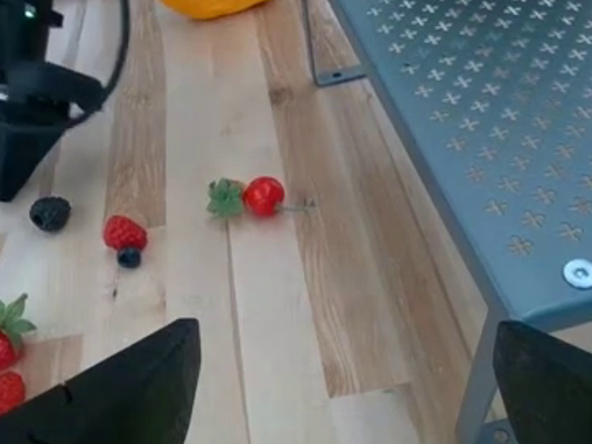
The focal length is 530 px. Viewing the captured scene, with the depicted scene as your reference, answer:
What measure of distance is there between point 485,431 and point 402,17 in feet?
0.610

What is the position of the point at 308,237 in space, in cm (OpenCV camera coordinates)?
(0.8, 1.0, 33.9)

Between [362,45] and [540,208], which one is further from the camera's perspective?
[362,45]

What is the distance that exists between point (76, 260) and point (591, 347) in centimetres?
31.1

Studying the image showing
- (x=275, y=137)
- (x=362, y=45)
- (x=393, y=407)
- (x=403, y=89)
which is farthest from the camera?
(x=275, y=137)

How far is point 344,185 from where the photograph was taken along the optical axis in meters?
0.364

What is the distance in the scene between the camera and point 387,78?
211mm

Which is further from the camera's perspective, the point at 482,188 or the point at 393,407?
the point at 393,407

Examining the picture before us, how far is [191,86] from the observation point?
18.38 inches

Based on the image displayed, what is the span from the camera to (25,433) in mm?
61

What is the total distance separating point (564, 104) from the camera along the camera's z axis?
18.9 cm

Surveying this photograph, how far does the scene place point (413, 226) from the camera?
0.333 m

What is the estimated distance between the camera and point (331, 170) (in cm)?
37.5

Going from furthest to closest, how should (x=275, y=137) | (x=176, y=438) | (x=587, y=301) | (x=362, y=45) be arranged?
(x=275, y=137) > (x=362, y=45) > (x=587, y=301) > (x=176, y=438)

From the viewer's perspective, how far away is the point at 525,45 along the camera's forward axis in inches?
8.38

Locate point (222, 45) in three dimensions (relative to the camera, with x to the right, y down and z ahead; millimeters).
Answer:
(-67, -162, 503)

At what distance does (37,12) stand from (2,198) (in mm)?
135

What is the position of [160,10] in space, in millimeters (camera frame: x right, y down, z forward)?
(-139, -216, 562)

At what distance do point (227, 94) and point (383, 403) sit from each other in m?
0.290

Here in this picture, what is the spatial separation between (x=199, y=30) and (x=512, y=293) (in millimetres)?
457

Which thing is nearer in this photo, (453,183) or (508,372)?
(508,372)

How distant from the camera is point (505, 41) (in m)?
0.216

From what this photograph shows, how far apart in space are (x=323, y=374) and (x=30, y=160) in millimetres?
263
